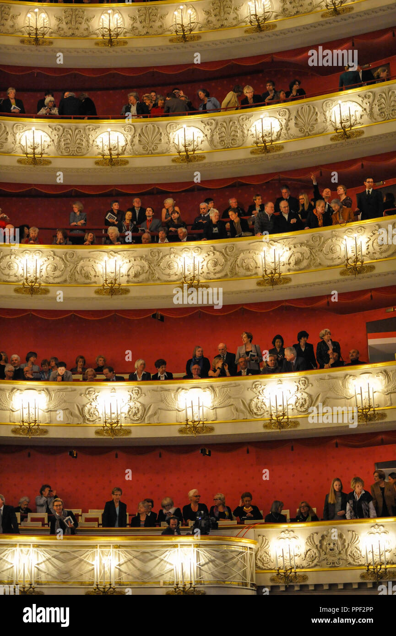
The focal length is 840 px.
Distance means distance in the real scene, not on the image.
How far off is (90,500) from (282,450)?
12.2ft

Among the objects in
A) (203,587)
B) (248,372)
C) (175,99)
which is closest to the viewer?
(203,587)

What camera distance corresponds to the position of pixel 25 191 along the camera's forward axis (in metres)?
18.1

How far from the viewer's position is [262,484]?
15539mm

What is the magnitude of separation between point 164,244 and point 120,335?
2.28 metres

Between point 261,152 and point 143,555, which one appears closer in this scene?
point 143,555

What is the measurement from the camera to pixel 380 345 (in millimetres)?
15734

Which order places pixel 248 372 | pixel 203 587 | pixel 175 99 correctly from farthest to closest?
1. pixel 175 99
2. pixel 248 372
3. pixel 203 587

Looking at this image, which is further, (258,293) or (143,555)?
(258,293)

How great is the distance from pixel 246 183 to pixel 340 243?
3.41 meters

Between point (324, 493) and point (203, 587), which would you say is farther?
point (324, 493)

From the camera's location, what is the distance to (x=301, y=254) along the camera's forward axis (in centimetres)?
1527

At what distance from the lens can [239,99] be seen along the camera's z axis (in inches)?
705

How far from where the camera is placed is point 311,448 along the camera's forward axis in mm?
15367

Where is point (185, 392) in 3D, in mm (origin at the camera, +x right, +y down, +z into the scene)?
(-216, 1305, 14594)

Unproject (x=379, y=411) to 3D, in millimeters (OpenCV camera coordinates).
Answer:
(2957, 1516, 13617)

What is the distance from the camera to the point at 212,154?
16719mm

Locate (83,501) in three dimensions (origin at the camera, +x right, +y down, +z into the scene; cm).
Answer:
(-215, 344, 1570)

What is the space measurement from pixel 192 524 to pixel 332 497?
2.23 meters

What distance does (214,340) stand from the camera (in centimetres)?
1681

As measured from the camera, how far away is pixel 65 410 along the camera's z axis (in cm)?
1462

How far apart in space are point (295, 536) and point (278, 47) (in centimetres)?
1008
